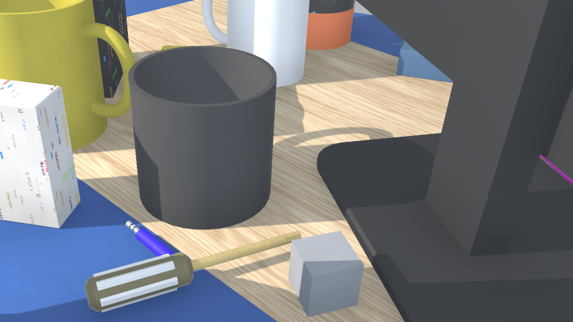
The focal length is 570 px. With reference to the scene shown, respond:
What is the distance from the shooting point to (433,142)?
44.0 cm

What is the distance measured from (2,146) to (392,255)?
22.8 centimetres

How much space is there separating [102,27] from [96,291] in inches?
7.33

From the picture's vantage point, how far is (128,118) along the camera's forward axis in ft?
1.520

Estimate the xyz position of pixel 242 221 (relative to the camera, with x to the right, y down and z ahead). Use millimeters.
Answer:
(-28, 38, 359)

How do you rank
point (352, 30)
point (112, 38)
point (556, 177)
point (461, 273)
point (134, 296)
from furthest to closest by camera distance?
point (352, 30) > point (556, 177) > point (112, 38) > point (461, 273) > point (134, 296)

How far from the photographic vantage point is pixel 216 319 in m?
0.293

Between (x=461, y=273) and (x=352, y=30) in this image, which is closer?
(x=461, y=273)

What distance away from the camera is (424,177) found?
39.7 centimetres

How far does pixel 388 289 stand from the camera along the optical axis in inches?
12.27

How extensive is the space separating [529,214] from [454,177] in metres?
0.070

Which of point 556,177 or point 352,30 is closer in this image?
point 556,177

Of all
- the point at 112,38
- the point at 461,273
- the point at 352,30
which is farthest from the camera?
the point at 352,30

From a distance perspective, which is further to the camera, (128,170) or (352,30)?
(352,30)

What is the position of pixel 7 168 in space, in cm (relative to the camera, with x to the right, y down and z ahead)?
(-15.9, 0.4, 32.5)

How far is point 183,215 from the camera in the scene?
1.136 ft

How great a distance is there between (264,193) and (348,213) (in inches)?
2.19

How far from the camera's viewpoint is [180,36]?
0.623m

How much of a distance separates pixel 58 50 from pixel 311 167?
0.191 metres

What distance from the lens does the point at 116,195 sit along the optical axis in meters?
0.376

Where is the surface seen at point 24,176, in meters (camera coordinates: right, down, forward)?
(-0.150, 0.009, 0.326)

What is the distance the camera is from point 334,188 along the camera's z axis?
1.254ft

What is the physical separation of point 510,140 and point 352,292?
0.112m
